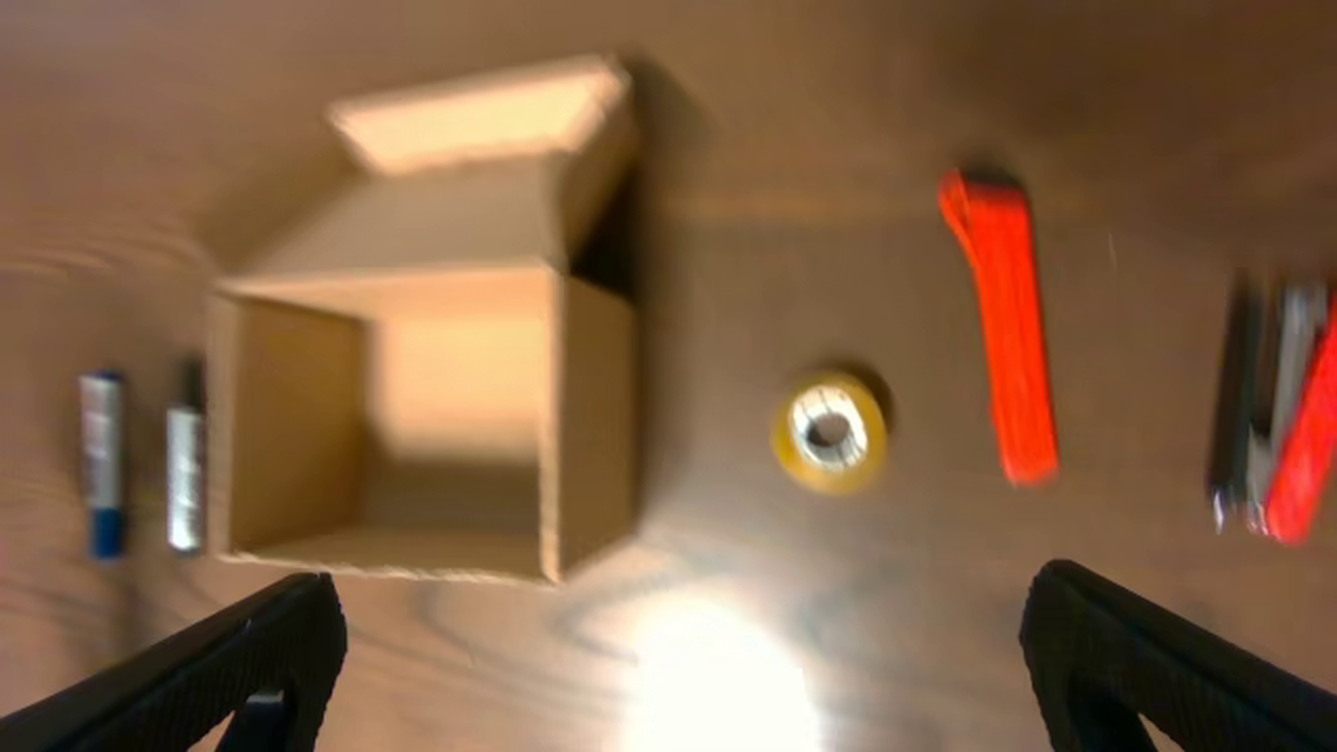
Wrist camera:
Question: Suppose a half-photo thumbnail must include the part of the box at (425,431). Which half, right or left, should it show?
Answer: Left.

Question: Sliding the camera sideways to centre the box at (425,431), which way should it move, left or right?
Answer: Left.

